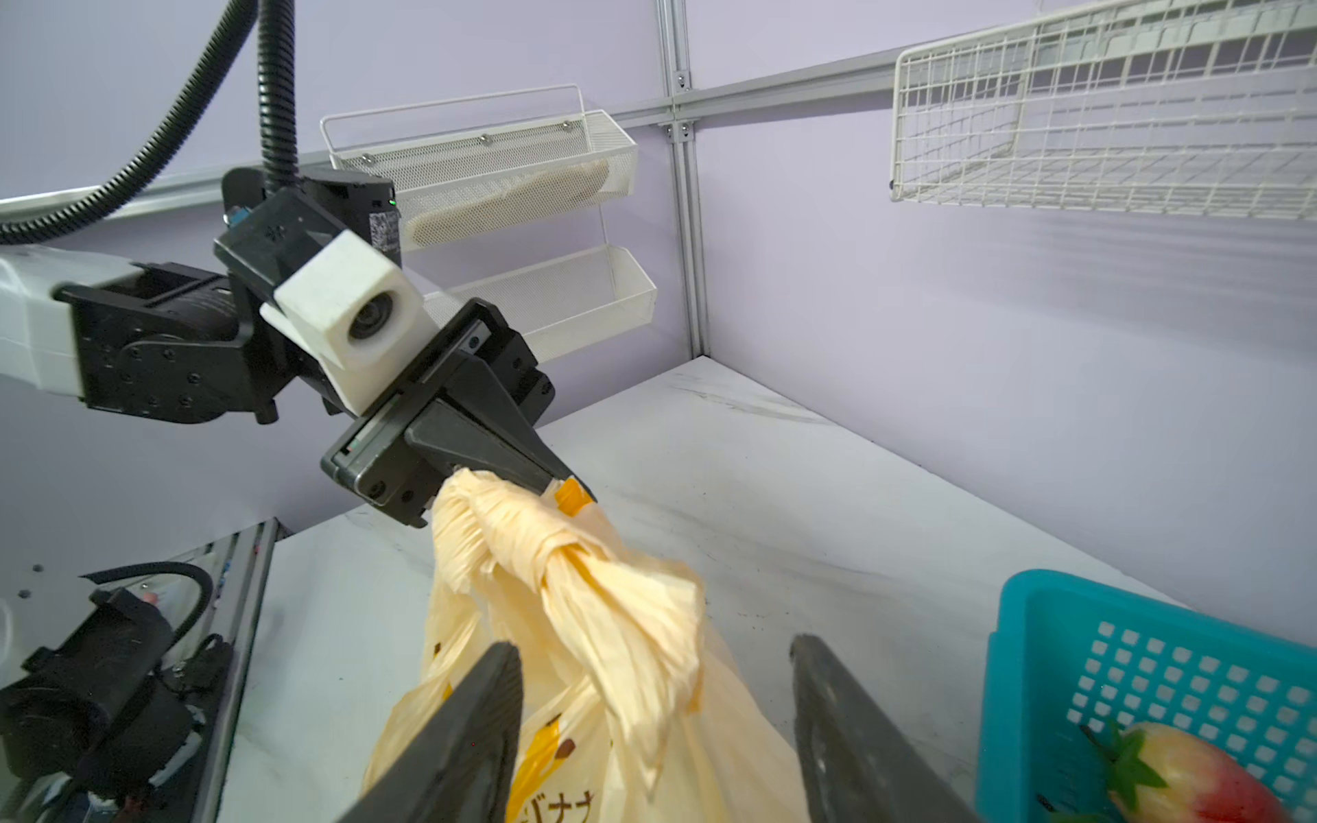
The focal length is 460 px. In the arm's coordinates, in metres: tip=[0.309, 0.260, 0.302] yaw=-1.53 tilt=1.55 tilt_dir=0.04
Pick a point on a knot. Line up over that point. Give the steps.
Knot: at (542, 549)
Where the gripper would land: (646, 667)
Gap right in the image ≈ -0.026 m
Gap up in the image ≈ 0.030 m
Image right, in the arm's axes = (cos(yaw), sin(yaw)) = (cos(-1.53), sin(-1.53)) = (0.041, -0.999)
Image up, in the arm's axes = (-sin(yaw), cos(yaw)) = (0.999, 0.041)
Move = gap right × image right + gap up × image up = -0.026 × (0.041, -0.999) + 0.030 × (0.999, 0.041) = (0.029, 0.027) m
Target = tip + move = (0.309, 0.260) + (0.029, 0.027) = (0.338, 0.287) m
Distance to move = √(0.029² + 0.027²) = 0.040 m
Lined up to begin with (within 0.02 m)? 0.040 ≥ 0.02, so no
